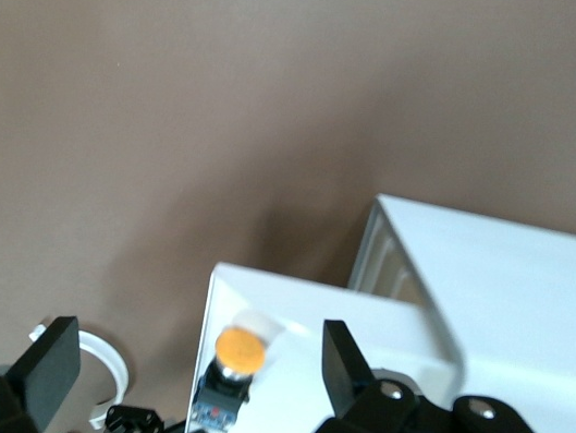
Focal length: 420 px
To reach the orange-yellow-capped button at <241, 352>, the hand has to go right.
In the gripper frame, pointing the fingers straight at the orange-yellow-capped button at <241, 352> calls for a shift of 0.7 in to the right and 3.2 in down.
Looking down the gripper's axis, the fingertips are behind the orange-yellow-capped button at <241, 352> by 5.1 in.
